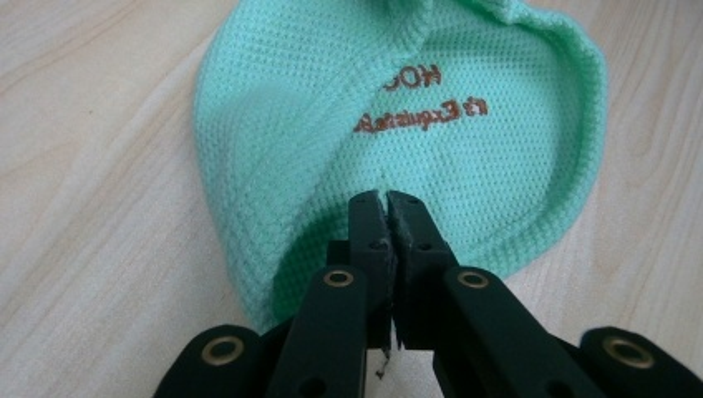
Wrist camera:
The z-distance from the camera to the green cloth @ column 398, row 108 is 0.112 m.
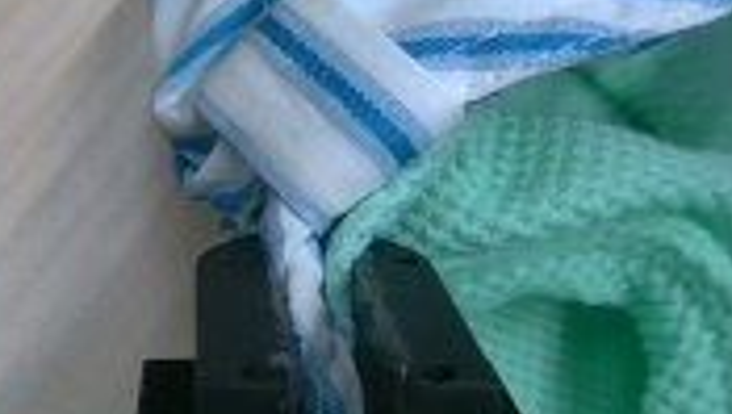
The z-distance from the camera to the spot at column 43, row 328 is 0.132 m.
